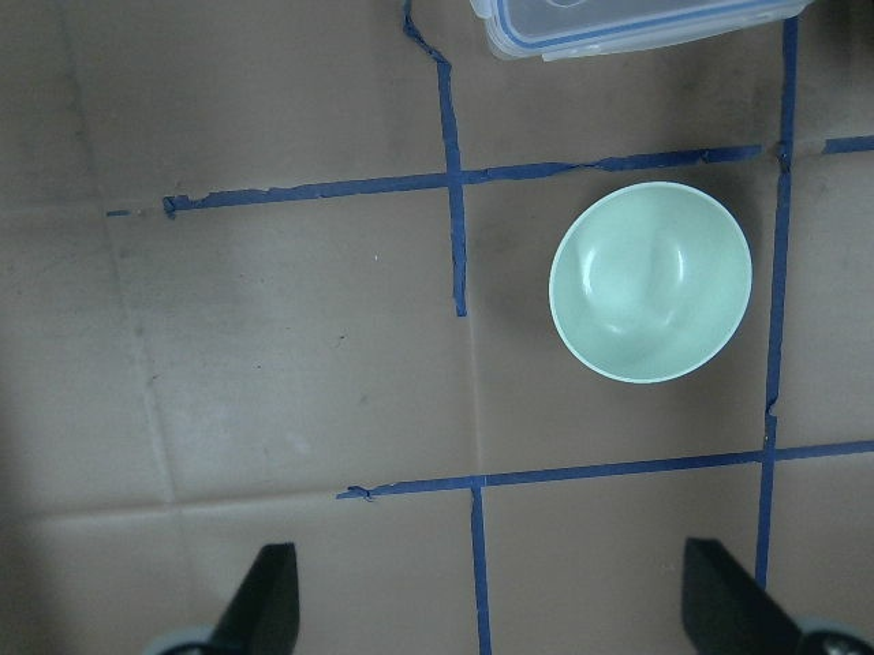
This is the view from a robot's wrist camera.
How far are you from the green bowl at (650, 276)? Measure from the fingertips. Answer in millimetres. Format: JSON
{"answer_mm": 351}
